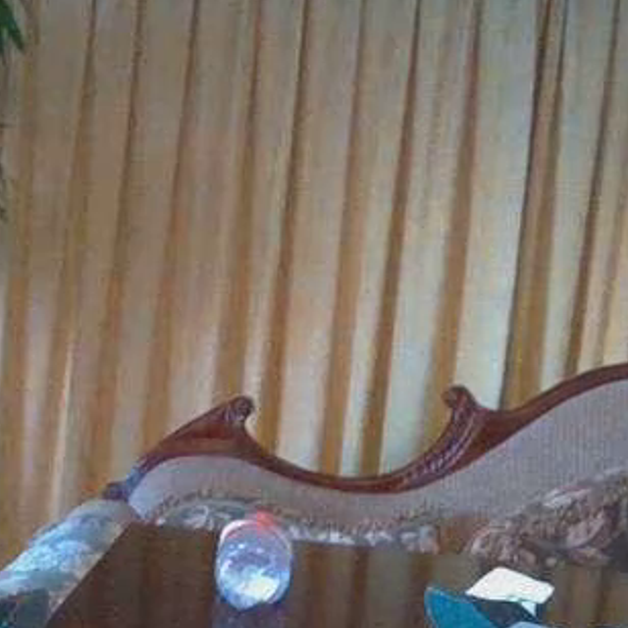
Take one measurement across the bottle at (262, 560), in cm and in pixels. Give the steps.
Real span: about 6.5 cm
Edge pixels: (217, 560), (290, 560)
Span in pixels = 290 - 217 = 73 px
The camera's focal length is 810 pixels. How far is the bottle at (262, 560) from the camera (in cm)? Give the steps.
Depth = focal length * real span / span in pixels = 810 * 6.5 / 73 = 72.1 cm
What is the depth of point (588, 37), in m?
2.514
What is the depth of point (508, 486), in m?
2.030
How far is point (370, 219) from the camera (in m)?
2.583
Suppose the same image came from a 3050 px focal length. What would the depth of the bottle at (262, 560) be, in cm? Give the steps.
Depth = focal length * real span / span in pixels = 3050 * 6.5 / 73 = 271.6 cm
